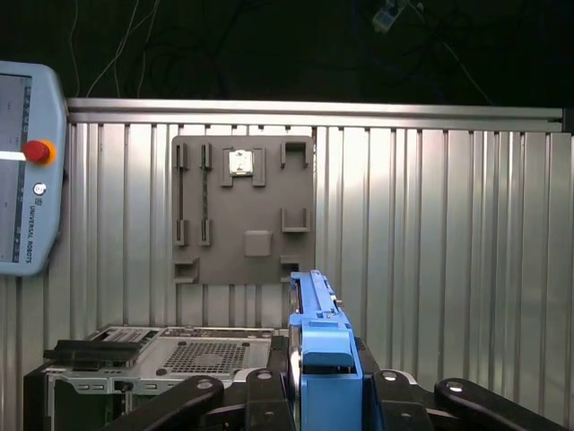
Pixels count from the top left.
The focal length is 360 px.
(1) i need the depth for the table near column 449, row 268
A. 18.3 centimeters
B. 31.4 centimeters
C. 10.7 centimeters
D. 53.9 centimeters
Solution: D
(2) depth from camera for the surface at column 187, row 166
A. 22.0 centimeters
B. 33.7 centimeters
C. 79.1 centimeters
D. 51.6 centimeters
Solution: D
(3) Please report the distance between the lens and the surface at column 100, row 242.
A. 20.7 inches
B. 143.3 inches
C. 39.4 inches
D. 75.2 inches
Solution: A
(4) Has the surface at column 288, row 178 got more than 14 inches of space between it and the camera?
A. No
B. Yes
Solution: B
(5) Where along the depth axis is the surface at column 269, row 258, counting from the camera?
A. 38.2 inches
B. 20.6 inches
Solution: B
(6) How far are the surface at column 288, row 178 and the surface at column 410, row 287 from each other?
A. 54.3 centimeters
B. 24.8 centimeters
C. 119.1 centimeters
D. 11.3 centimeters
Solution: B
